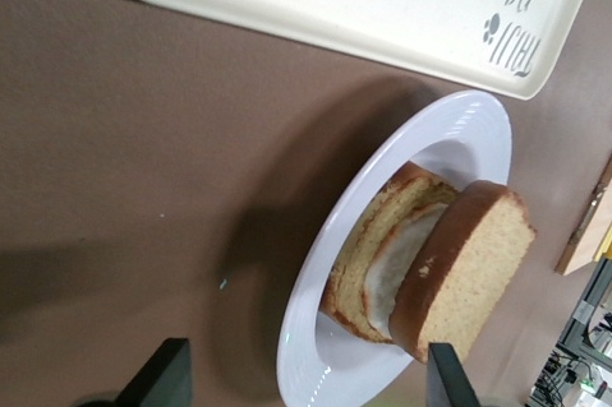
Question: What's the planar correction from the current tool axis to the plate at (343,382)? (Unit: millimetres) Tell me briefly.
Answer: Shift 12 mm to the right and 70 mm down.

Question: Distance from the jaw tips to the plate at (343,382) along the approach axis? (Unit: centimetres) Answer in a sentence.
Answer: The approach depth from the fingertips to the plate at (343,382) is about 13.7 cm.

